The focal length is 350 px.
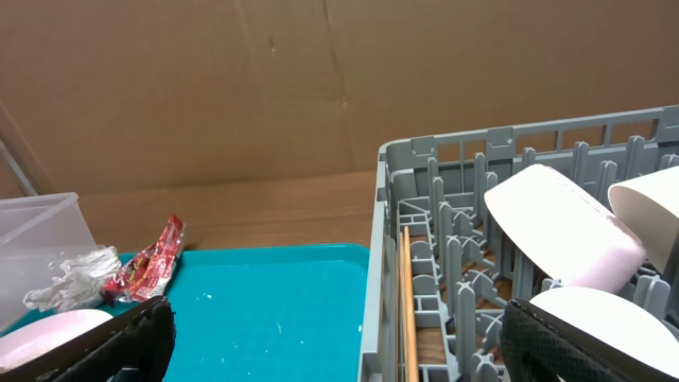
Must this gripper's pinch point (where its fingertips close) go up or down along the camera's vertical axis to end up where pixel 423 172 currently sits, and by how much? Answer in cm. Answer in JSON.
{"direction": "up", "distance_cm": 5.8}

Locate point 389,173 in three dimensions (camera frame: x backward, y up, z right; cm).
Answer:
(-46.0, 2.1, 7.1)

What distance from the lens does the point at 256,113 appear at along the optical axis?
0.629 m

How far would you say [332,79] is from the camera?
57.5cm

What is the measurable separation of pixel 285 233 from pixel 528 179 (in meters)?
0.318

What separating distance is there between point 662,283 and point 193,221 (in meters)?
0.577

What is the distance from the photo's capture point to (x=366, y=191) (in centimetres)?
56.1

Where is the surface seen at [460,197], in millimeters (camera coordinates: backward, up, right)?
(-457, -11, 165)

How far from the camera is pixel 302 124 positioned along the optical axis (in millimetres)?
622

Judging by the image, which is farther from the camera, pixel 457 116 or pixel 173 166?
pixel 173 166

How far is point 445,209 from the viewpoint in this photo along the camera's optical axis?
0.304 meters

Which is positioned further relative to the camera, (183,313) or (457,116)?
(457,116)

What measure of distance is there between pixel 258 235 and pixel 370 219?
0.165m

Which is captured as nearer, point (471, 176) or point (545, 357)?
point (545, 357)

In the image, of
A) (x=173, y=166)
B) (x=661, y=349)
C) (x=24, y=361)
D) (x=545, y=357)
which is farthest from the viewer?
(x=173, y=166)

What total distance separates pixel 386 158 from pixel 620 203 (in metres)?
0.231

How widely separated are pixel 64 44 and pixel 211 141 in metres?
0.327

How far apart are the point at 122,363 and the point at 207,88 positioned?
0.625 m

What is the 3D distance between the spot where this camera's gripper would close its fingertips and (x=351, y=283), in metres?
0.282

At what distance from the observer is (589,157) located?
406 millimetres

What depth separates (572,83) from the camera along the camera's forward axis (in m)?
0.512

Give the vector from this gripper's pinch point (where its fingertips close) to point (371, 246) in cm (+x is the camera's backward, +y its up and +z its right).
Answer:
(-16.0, -0.7, 2.6)

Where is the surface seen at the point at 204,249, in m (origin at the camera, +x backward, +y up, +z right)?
(-0.489, -0.086, -0.188)

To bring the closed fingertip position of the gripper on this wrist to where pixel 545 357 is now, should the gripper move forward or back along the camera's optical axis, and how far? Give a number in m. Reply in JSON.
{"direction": "back", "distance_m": 0.019}

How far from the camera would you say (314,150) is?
2.102 feet

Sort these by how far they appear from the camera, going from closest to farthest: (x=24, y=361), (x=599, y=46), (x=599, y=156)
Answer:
1. (x=24, y=361)
2. (x=599, y=156)
3. (x=599, y=46)

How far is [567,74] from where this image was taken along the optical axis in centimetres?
50.8
